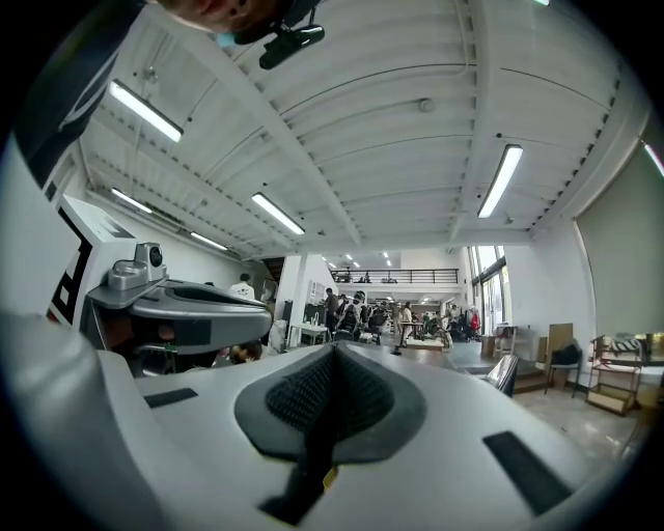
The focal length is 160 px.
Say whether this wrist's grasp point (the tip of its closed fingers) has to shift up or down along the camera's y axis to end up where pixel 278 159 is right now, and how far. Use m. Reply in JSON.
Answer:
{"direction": "up", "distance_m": 1.532}

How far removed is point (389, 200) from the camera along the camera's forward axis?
2.45m

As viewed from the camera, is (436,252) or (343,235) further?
(436,252)

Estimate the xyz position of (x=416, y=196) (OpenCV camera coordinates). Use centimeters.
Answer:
(128.8, -111.1, 223.7)

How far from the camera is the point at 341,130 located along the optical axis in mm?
1425

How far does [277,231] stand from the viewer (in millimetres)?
3948

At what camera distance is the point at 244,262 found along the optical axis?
16.728ft

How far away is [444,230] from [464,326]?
4581 mm

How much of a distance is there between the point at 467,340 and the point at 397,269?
13.709 ft

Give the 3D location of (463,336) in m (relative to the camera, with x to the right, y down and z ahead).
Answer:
(5.005, 2.798, 4.870)

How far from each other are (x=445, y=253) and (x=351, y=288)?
347.5cm

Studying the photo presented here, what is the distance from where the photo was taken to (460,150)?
4.348 feet

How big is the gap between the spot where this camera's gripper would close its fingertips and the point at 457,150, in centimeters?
238.0

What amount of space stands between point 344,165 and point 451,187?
63.40 inches

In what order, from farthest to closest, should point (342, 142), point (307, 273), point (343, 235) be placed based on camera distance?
point (307, 273), point (343, 235), point (342, 142)

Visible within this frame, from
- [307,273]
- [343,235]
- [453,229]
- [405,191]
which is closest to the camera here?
[405,191]

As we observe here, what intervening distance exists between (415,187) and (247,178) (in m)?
2.69

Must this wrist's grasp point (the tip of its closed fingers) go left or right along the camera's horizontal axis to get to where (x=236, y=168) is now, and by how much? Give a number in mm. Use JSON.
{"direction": "left", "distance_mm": 1576}

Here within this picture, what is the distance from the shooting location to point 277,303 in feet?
14.48

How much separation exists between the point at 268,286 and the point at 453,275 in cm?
625.6

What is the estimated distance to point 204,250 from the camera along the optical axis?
409.4 centimetres

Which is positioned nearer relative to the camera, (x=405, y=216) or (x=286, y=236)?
(x=405, y=216)

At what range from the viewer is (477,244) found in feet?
8.73

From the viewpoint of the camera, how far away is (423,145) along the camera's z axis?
1.42 metres

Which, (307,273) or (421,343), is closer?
(421,343)

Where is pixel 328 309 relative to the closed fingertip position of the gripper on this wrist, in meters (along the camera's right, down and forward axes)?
(-0.206, 1.147, 4.076)

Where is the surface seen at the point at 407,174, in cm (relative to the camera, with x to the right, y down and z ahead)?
(97.8, -125.6, 187.8)
